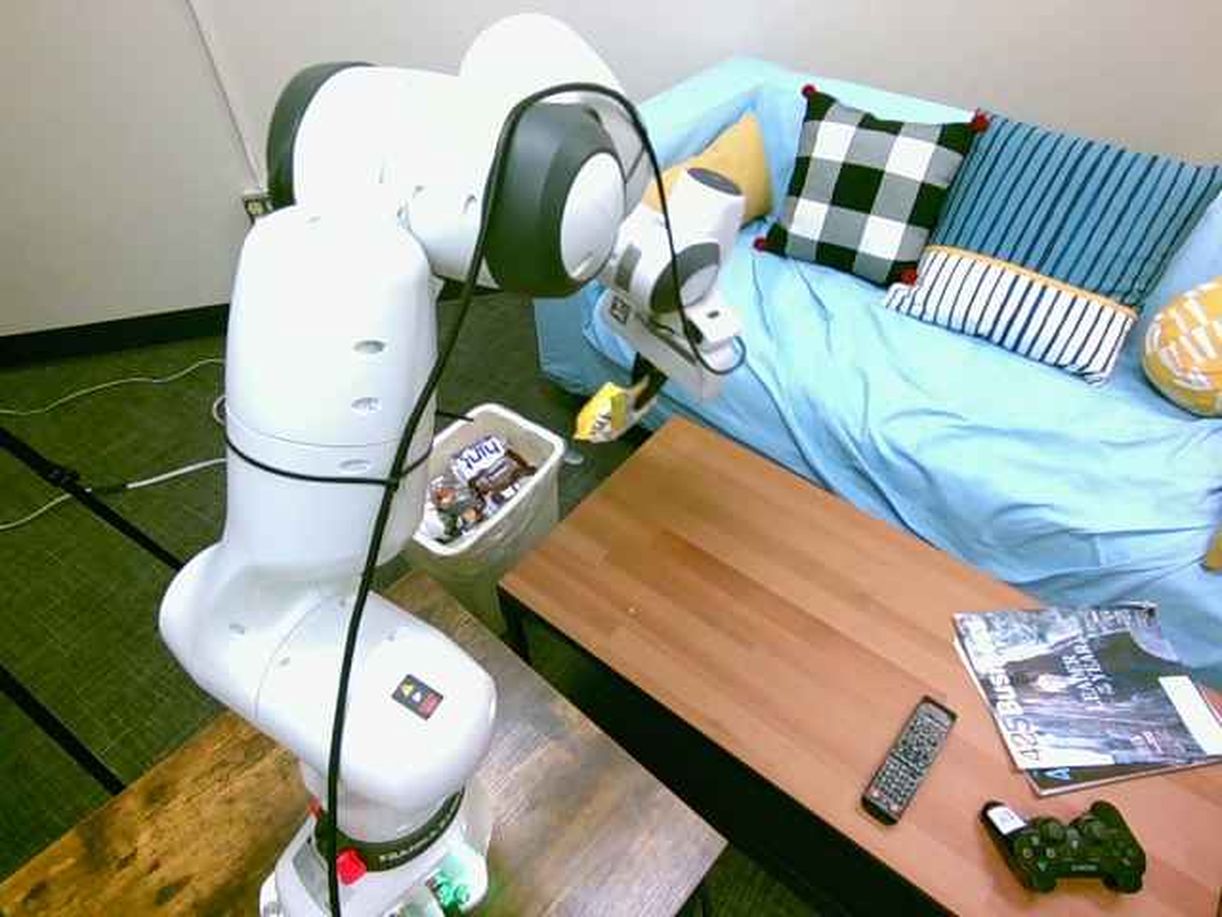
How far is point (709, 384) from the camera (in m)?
0.918
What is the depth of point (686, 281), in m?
0.775
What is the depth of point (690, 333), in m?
0.888
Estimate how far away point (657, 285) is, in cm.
76.9
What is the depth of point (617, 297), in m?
0.980
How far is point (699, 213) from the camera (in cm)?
78.5
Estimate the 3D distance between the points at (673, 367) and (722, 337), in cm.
8.9
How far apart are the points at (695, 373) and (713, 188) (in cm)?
22.6
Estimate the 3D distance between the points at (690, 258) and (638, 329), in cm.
21.5
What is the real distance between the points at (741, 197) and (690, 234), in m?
0.093
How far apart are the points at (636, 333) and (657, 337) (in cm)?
3.8
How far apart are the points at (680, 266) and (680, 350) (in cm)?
18.3
